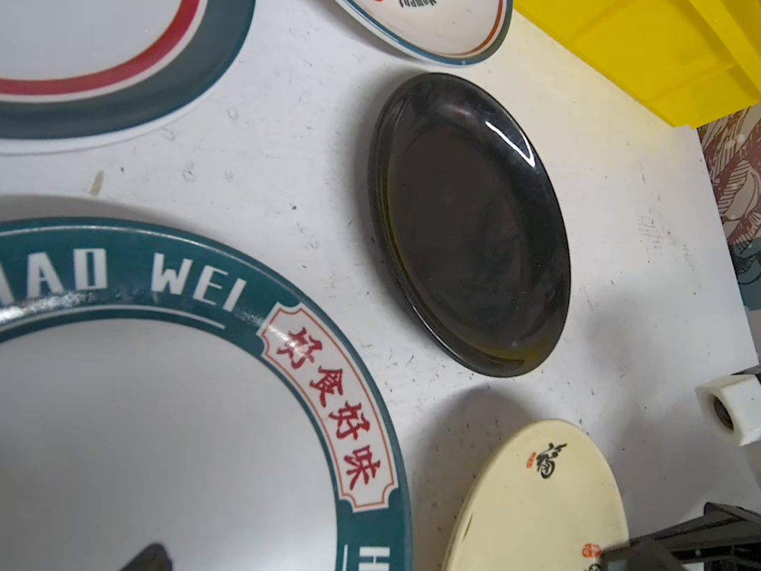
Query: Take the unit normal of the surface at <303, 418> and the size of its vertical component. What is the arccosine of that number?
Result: roughly 14°
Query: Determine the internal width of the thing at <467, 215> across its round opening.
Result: roughly 13 centimeters
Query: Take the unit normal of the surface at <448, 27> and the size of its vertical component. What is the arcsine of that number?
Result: roughly 67°
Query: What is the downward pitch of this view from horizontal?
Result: roughly 49°
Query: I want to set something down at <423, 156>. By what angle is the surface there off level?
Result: roughly 12°
